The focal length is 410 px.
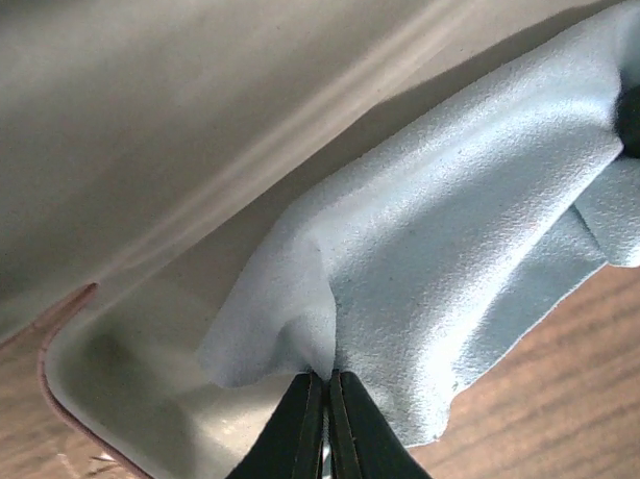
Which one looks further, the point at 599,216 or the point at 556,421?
the point at 556,421

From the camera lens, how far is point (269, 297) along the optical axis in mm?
84

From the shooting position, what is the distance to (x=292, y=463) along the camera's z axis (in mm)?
54

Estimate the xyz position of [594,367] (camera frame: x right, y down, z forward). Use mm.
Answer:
(87, 40, 127)

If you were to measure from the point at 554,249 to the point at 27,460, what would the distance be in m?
0.133

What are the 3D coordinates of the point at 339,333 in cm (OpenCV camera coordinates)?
(0.4, 2.1, 9.0)

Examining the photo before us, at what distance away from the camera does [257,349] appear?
88mm

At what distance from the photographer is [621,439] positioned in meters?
0.140

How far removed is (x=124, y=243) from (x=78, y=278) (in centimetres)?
1.2

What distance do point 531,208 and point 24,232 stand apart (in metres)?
0.106

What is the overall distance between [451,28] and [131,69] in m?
0.065

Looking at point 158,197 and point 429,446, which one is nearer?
point 158,197

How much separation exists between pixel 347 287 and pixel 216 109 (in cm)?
4.6

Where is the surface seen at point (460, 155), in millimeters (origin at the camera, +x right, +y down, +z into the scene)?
(30, -18, 88)

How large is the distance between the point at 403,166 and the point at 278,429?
0.183 feet

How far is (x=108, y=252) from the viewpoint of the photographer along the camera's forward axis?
0.279ft

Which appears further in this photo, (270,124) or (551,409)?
(551,409)

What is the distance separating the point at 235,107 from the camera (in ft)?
0.271

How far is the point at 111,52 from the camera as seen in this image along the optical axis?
0.246 ft

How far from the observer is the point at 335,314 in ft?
0.290

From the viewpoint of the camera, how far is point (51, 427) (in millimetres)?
92
